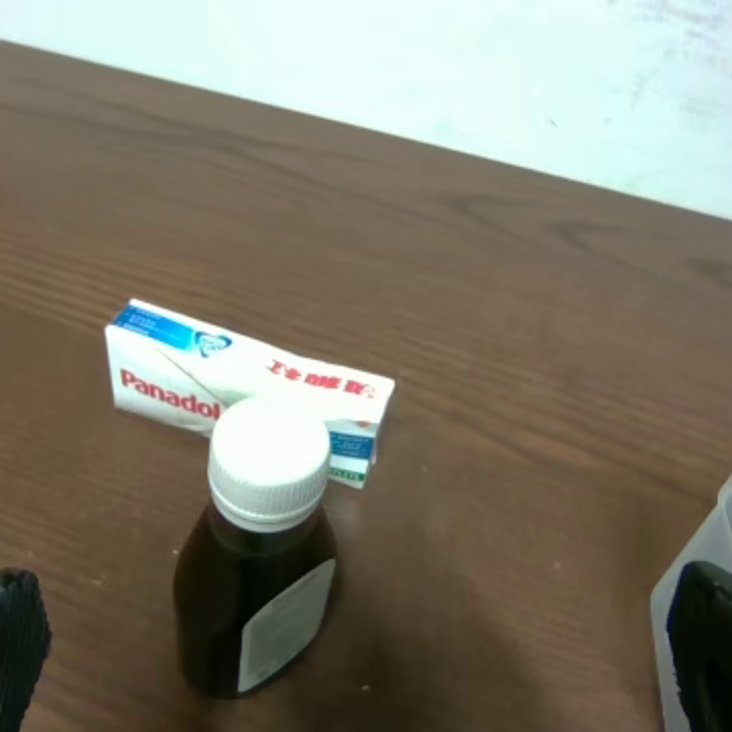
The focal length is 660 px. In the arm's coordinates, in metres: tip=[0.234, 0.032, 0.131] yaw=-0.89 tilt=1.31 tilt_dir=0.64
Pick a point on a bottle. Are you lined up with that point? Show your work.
Bottle: at (259, 558)
Where the gripper would land if lowered straight down: below the picture
Gap right in the picture ≈ -0.011 m
Gap up in the picture ≈ 0.046 m
Picture right, in the arm's axes = (cos(yaw), sin(yaw)) = (cos(-0.89), sin(-0.89)) = (0.629, -0.777)
Picture up, in the arm's axes = (-sin(yaw), cos(yaw)) = (0.777, 0.629)
Move = gap right · picture right + gap up · picture up = -0.011 · (0.629, -0.777) + 0.046 · (0.777, 0.629) = (0.029, 0.037) m
Goal = tip + move = (0.234, 0.032) + (0.029, 0.037) = (0.263, 0.069) m
Distance to move = √(0.029² + 0.037²) = 0.047 m
Lined up (within 0.02 m)? 0.047 ≥ 0.02, so no
